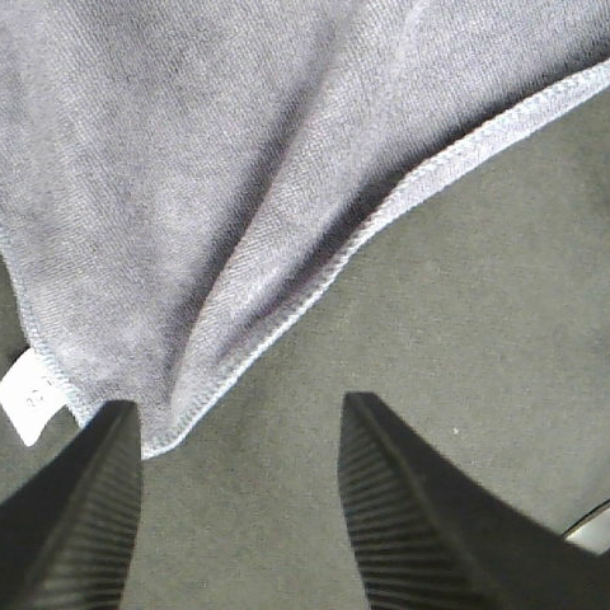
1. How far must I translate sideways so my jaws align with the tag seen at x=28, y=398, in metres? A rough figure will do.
Left: 0.07 meters.
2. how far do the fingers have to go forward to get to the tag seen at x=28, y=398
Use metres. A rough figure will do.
Approx. 0.09 meters.
